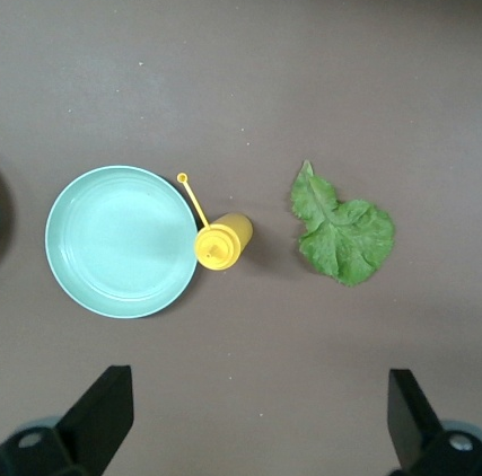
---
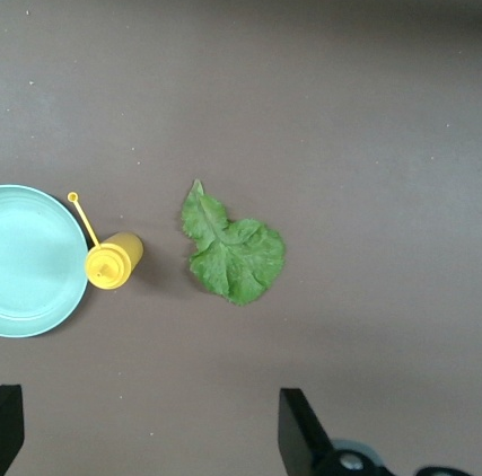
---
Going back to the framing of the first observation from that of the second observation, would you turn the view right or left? Left.
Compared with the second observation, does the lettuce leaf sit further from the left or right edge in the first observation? Left.
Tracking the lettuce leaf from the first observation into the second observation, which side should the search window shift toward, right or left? Left.
